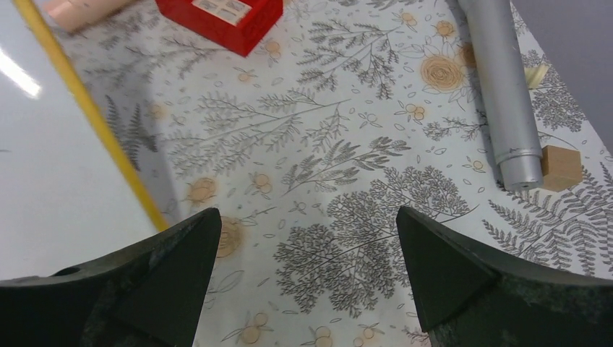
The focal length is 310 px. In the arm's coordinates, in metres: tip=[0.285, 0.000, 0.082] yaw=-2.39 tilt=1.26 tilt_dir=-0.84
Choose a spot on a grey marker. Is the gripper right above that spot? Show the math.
Grey marker: at (517, 152)
Where the gripper would land: (303, 244)
Error right in the picture ≈ 0.158 m
Error up in the picture ≈ 0.064 m
Picture right, in the arm's axes = (cos(yaw), sin(yaw)) = (cos(-2.39), sin(-2.39)) = (-0.731, -0.683)
Picture up, in the arm's axes = (-sin(yaw), cos(yaw)) = (0.683, -0.731)
Move = error right × picture right + error up × picture up = 0.158 × (-0.731, -0.683) + 0.064 × (0.683, -0.731) = (-0.072, -0.155) m
Goal = tip + move = (0.285, 0.000) + (-0.072, -0.155) = (0.213, -0.155) m
Length of the move = √((-0.072)² + (-0.155)²) = 0.171 m
Lined up (within 0.02 m)? 0.171 ≥ 0.02, so no
